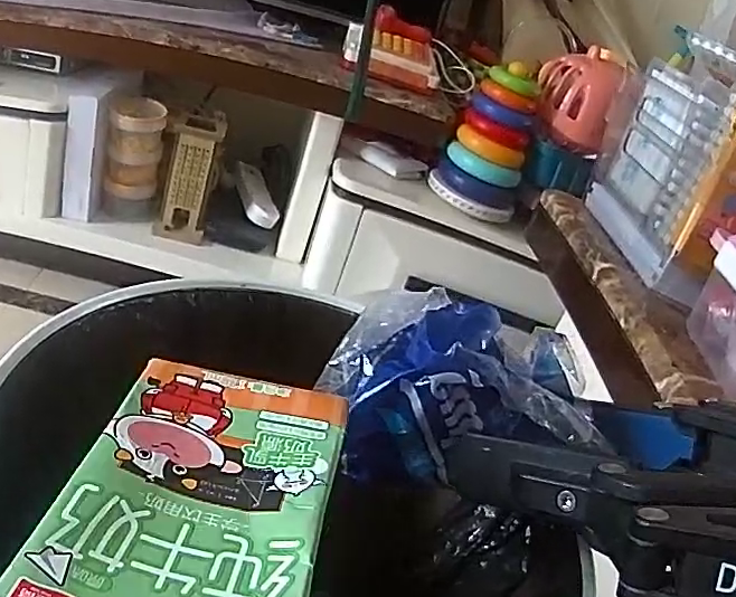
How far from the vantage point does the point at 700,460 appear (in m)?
0.199

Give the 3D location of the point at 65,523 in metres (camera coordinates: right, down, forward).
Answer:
(-0.047, 0.036, 0.098)

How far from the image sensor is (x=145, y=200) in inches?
42.70

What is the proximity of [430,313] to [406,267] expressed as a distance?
89.6cm

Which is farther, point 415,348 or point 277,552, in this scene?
point 415,348

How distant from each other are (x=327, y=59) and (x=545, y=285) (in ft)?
1.576

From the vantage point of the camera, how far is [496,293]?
108.9 cm

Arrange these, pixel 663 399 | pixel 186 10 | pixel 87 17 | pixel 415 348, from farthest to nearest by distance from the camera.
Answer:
1. pixel 186 10
2. pixel 87 17
3. pixel 663 399
4. pixel 415 348

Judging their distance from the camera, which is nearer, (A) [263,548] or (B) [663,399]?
(A) [263,548]

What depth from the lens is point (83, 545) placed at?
0.312ft

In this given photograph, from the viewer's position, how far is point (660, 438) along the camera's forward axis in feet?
0.667

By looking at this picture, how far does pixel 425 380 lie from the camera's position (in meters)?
0.174

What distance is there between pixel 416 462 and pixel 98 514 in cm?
9.8

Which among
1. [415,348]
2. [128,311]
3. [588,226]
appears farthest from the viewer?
[588,226]

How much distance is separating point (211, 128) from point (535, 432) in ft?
3.229

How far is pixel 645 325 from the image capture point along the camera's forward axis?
0.585 m

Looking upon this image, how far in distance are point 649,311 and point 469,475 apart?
498 millimetres

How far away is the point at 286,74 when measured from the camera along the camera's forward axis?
3.159 ft

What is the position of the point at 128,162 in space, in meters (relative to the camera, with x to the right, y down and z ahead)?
(-0.364, -0.223, 1.035)

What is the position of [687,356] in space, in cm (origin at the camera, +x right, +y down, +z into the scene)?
(28.6, 3.4, 56.4)

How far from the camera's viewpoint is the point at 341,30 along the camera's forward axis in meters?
1.130

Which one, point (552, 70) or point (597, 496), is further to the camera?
point (552, 70)

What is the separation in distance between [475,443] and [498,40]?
3.740 ft
